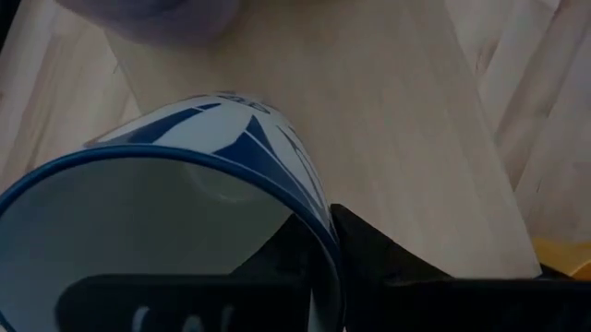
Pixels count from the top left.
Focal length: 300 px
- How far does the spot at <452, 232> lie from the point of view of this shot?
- Estimated at 0.197m.
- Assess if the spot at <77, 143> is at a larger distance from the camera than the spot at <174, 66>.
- Yes
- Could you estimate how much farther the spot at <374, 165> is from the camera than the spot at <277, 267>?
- Looks like 0.127m.
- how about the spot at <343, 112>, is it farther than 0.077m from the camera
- Yes
